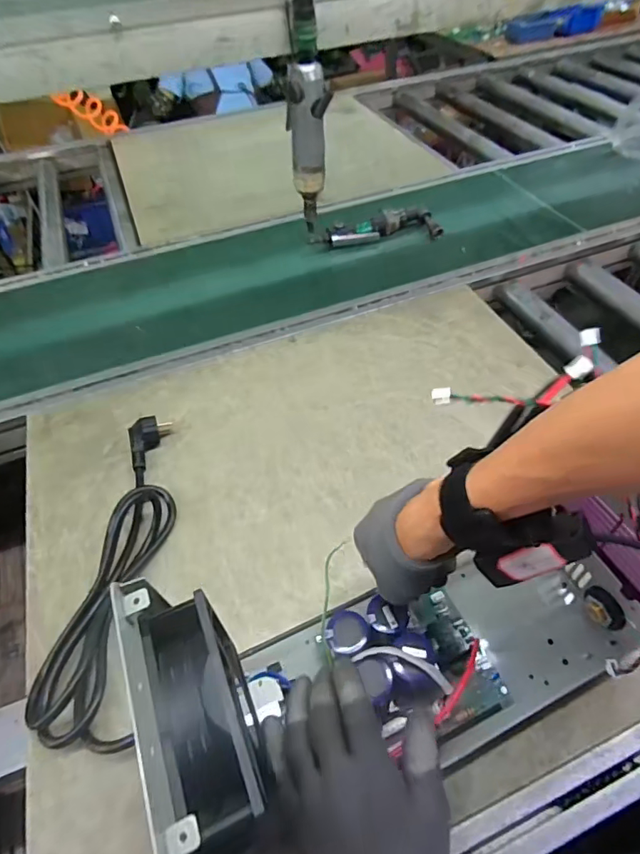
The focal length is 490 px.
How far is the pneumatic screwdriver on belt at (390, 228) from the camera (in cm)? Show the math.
Edges: (325, 237), (441, 226)
Physical size ~ 22.1 cm
Size in the image = sqrt((441 - 325)**2 + (237 - 226)**2) = 117 px
Distance = focal length * physical size / size in the image = 490 * 22.1 / 117 = 92.6 cm
